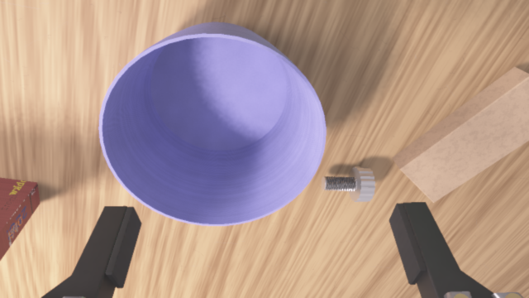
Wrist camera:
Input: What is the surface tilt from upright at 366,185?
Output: About 54 degrees.
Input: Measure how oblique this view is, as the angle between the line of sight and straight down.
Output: About 34 degrees.
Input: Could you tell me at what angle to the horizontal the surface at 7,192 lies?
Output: About 90 degrees.
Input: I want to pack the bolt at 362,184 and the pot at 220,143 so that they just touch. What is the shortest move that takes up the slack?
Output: About 2.2in.
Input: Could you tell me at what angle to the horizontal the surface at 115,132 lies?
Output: About 82 degrees.
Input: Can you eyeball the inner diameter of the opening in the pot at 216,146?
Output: About 4.6in.
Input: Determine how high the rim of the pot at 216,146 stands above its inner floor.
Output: About 2.7in.
